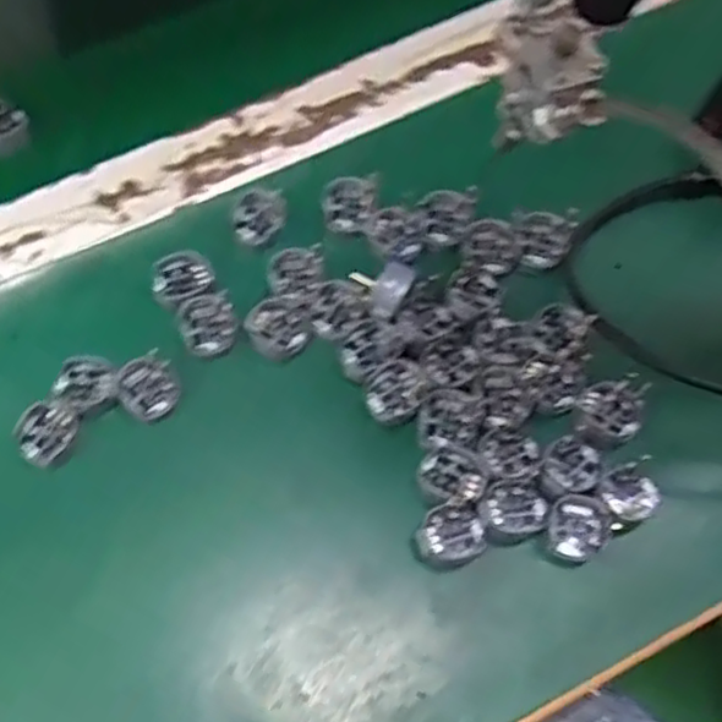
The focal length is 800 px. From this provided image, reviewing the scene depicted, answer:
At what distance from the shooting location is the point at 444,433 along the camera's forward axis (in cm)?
37.3

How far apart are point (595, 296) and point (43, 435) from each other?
267 millimetres

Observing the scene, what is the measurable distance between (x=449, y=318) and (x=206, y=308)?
116mm

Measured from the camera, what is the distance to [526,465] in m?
0.369

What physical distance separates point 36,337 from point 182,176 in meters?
0.117

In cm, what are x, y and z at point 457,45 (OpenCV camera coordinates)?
(4.7, -17.0, 51.1)

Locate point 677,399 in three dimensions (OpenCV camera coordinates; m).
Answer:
(0.139, 0.022, 0.394)

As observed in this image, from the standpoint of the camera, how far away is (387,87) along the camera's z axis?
1.611 ft

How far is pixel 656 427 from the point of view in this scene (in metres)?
0.400

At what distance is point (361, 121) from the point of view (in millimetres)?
474

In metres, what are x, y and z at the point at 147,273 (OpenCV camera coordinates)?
(-0.106, -0.041, 0.394)

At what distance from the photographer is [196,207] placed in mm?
424

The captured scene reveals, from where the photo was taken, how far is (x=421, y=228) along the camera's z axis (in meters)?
0.432

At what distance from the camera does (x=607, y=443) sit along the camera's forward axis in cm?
38.6

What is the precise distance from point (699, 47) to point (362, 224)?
0.290 m

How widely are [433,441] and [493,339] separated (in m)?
0.062

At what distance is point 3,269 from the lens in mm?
393
